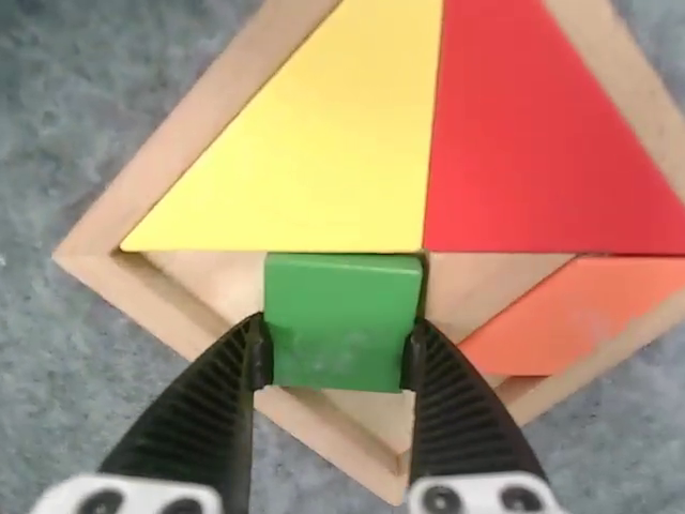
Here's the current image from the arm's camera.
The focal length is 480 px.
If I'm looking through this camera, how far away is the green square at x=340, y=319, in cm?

~12.4 cm.

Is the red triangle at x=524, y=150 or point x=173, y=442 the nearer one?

Point x=173, y=442.

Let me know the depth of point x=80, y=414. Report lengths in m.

~0.146 m.

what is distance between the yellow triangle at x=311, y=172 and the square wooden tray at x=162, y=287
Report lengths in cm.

~5.1 cm.

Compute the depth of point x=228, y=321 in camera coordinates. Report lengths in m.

~0.139 m.

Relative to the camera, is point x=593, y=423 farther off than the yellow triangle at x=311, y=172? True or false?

True.

